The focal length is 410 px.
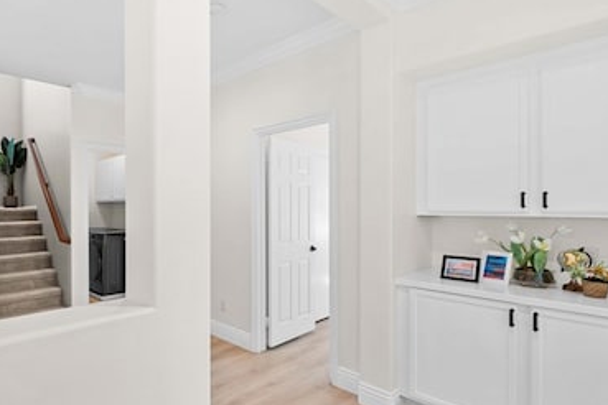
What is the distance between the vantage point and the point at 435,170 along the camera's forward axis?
285 cm

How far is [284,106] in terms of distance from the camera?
3.51 m

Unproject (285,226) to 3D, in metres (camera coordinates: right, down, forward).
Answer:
(-0.22, 0.23, 3.95)

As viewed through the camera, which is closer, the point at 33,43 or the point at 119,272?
the point at 33,43

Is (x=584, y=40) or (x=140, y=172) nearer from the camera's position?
(x=140, y=172)

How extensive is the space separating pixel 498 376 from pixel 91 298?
5190 millimetres

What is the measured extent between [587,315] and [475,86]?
1363mm

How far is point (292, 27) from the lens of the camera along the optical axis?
10.3ft

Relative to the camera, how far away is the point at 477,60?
102 inches

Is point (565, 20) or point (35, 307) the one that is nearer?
point (565, 20)

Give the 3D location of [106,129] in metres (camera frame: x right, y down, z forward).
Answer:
(-2.31, -0.85, 4.44)

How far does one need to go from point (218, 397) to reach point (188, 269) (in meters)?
1.82

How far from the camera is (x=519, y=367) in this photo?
91.8 inches

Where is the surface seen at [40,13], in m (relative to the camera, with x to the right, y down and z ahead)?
(-1.87, -1.34, 2.64)

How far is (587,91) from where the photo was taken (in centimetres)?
240

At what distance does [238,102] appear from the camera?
3.87 m

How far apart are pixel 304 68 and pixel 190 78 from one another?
214cm

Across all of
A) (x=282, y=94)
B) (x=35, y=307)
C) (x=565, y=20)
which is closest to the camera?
(x=565, y=20)

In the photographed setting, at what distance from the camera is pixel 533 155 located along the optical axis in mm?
2532

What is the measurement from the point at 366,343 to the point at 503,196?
4.03 feet

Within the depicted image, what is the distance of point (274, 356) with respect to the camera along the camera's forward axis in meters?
3.61

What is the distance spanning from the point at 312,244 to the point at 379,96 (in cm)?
198

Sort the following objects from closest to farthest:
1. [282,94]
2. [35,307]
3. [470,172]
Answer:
[470,172] → [282,94] → [35,307]
